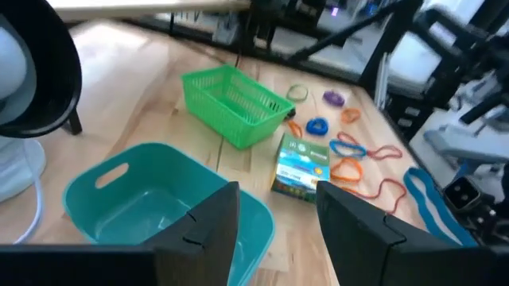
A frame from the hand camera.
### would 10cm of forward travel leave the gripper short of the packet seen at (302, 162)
yep

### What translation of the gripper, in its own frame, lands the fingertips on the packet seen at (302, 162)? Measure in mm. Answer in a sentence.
In the end effector's own frame, reaching the packet seen at (302, 162) takes a move of 50mm to the right, 83mm down and 219mm forward.

